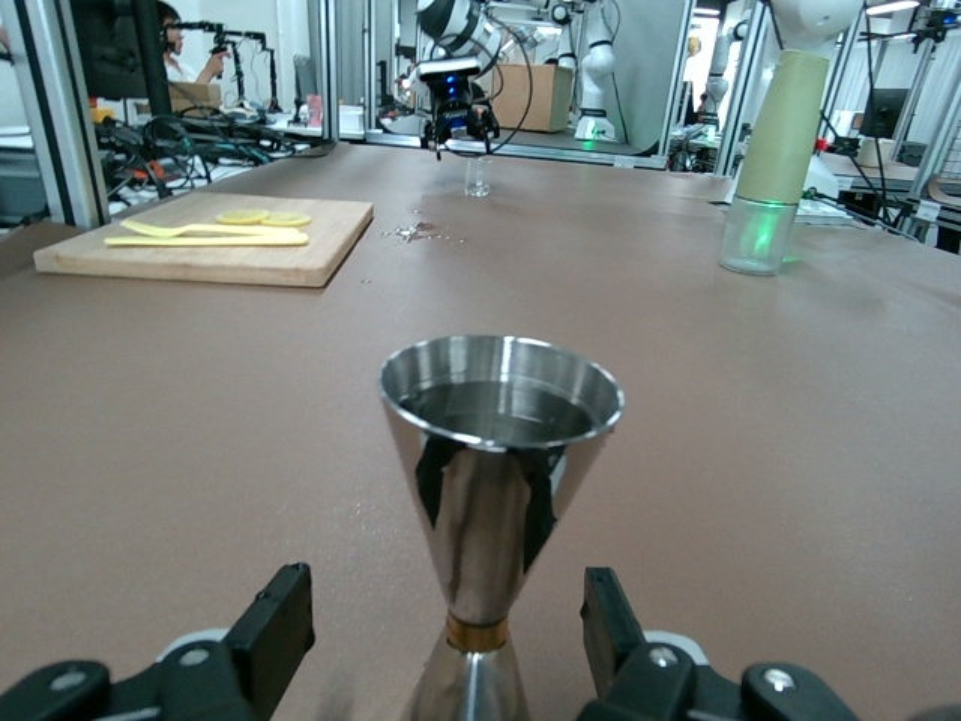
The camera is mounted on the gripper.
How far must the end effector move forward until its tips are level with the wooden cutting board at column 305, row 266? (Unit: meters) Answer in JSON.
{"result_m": 0.351}
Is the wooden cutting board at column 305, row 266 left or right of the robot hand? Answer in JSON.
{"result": "left"}
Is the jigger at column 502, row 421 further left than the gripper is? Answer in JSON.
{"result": false}
